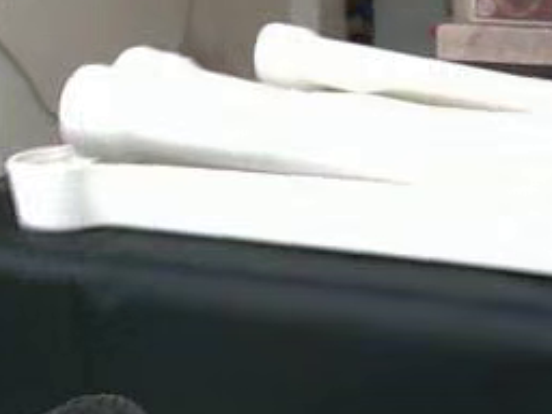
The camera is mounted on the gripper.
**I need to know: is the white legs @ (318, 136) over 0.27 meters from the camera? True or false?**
True.

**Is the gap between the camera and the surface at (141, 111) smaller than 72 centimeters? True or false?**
True.

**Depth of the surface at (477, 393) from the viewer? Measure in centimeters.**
33.3 centimeters.

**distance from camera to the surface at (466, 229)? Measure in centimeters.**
35.3 centimeters.

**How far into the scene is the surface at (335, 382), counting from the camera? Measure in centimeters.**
35.8 centimeters.

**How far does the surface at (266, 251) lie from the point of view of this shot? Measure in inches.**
15.5 inches.

